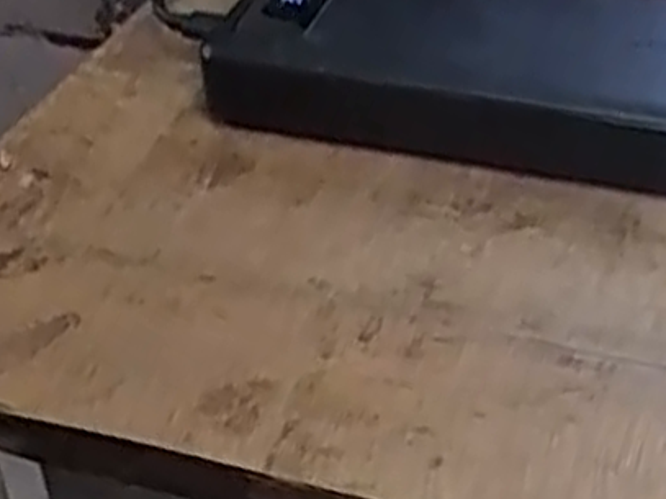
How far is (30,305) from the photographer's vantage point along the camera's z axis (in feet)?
0.937

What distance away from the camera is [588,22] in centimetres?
33.4

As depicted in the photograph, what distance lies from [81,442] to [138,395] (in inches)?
0.62

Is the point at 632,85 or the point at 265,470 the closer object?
the point at 265,470

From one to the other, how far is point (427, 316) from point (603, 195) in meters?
0.067

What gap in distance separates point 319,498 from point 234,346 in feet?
0.149

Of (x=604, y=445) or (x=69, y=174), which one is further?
(x=69, y=174)

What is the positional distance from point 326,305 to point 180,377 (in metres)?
0.040

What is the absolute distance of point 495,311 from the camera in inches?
10.65

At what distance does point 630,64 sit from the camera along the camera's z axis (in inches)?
12.03

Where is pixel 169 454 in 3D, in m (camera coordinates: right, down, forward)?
(-0.034, 0.042, 0.247)

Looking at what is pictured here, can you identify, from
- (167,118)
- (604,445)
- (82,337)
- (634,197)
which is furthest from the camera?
(167,118)

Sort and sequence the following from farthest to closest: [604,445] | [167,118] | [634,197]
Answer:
[167,118]
[634,197]
[604,445]

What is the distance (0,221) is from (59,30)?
0.984 ft

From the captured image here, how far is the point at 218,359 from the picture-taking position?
26.4 centimetres

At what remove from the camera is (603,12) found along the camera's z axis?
0.332 metres

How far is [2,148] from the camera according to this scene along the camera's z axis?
336mm

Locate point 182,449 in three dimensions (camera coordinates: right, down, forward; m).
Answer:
(-0.031, 0.041, 0.247)

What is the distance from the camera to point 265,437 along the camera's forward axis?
9.70 inches

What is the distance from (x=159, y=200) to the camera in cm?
31.5

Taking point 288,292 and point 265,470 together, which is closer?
point 265,470

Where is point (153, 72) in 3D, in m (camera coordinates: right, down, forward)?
(-0.056, -0.055, 0.369)

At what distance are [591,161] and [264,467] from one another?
125mm
